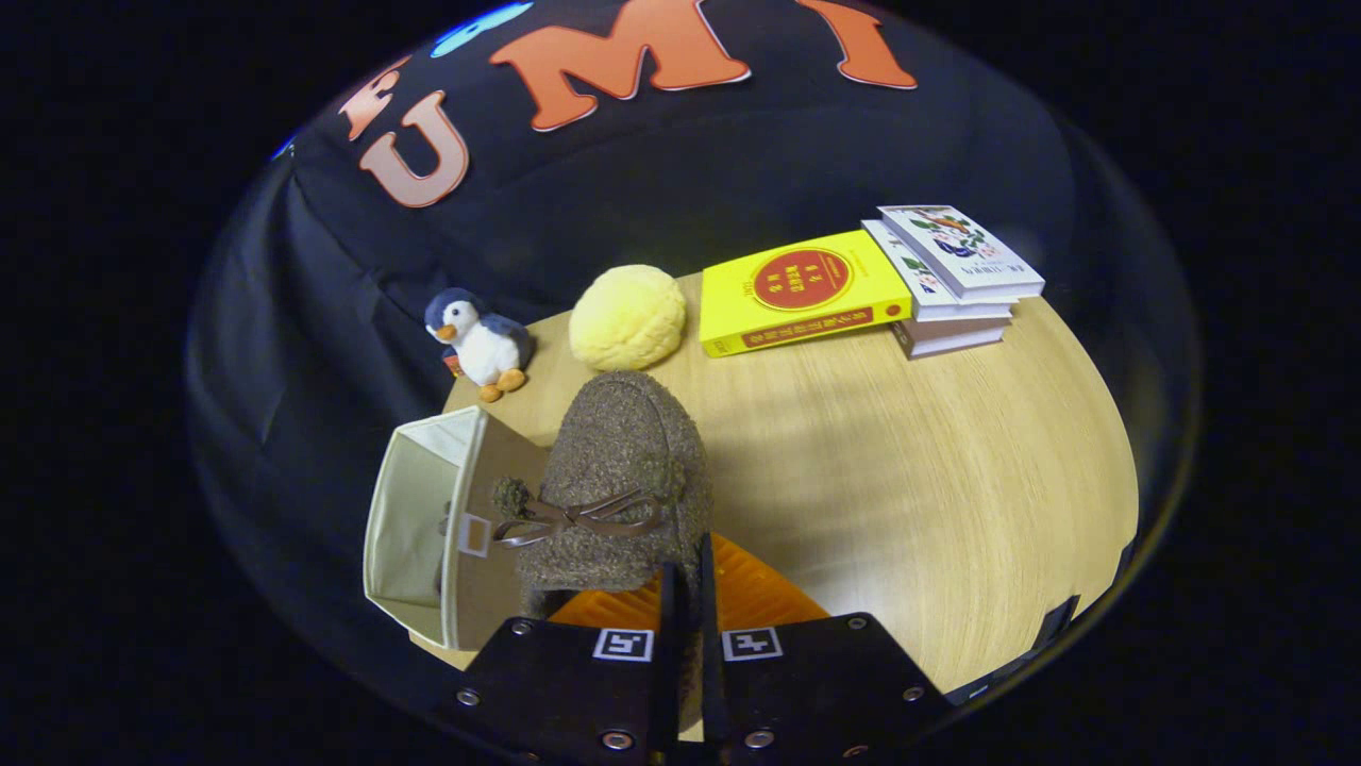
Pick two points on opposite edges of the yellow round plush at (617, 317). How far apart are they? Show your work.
Actual size ≈ 14.9 cm
Edge pixels: (570, 317), (686, 317)
Size in pixels = 686 − 570 = 116 px
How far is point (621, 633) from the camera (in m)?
0.066
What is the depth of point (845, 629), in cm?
6.2
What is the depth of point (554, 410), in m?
0.485
